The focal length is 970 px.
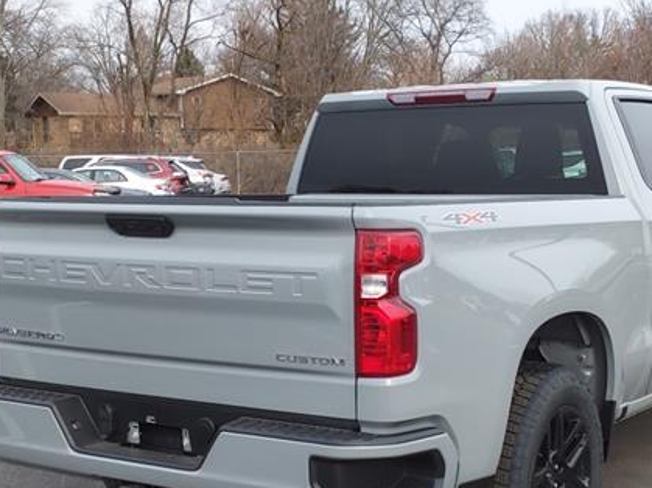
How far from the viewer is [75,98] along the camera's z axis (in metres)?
69.0

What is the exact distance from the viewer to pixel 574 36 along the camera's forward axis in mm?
40279

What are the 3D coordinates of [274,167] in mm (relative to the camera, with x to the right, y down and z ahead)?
(-1803, -2715, 34799)

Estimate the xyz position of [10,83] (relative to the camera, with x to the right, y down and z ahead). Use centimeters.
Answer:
(-1590, -809, 5059)

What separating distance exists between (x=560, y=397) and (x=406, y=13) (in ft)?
159

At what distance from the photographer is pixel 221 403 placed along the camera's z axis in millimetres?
3102

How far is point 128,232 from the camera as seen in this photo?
3.31 meters

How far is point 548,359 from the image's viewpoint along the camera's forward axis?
3790 millimetres

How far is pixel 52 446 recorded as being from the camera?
342 centimetres

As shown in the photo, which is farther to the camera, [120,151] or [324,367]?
[120,151]

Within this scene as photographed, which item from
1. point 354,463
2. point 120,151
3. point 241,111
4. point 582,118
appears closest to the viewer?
point 354,463

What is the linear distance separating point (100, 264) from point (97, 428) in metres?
0.60

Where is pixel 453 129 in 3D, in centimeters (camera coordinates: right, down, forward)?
(60, -54, 461)

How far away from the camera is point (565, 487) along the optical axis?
3610mm

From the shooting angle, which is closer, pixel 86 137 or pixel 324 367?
pixel 324 367

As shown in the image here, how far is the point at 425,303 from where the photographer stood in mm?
2891

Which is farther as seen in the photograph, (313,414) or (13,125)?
(13,125)

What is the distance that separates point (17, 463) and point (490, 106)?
8.37ft

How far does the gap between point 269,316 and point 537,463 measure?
1212 mm

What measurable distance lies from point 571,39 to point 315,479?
39.5 metres

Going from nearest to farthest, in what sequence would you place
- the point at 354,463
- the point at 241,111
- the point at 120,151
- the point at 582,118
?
the point at 354,463, the point at 582,118, the point at 120,151, the point at 241,111

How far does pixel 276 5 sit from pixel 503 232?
47.4 m

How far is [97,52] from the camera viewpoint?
2137 inches
